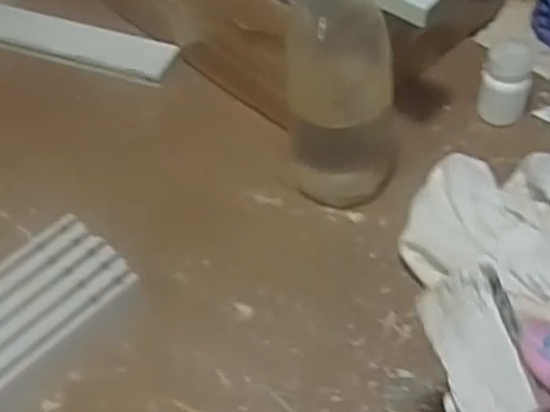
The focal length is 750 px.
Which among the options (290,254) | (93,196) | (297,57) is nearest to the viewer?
(297,57)

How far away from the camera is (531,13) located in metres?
0.721

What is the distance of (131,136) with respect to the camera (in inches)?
25.04

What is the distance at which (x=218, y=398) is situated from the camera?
0.485 metres

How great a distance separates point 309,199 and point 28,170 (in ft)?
0.769

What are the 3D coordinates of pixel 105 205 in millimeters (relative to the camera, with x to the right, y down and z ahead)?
(-133, 0, 600)

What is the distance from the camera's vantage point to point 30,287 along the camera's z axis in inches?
19.84

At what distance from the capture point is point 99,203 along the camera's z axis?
0.600 m

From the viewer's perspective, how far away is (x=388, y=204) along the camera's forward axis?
22.31 inches

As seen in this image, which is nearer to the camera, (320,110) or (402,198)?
(320,110)

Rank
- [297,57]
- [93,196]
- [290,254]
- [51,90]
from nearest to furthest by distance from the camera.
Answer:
[297,57] → [290,254] → [93,196] → [51,90]

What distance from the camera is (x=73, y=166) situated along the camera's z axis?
625mm

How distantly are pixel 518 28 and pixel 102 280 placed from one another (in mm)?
464

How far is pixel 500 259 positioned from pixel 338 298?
0.372 ft

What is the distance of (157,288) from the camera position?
539 mm

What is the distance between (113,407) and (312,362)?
0.132 m

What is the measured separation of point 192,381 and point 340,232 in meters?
0.155

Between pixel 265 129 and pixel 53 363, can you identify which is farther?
pixel 265 129

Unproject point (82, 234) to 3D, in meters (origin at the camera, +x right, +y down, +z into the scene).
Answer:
(-0.134, 0.020, 0.529)

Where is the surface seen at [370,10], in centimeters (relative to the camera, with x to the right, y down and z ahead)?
(5.8, -11.8, 45.7)

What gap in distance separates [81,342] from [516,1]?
0.524m

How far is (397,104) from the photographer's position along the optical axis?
2.081ft

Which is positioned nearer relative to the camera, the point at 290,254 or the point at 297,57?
the point at 297,57
